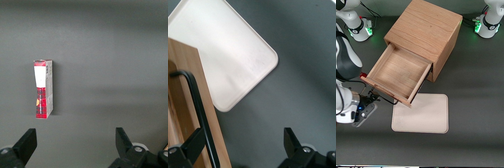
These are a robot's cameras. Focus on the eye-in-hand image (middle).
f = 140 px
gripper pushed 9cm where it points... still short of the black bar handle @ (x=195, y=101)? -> No
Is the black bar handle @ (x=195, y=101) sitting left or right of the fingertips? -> left
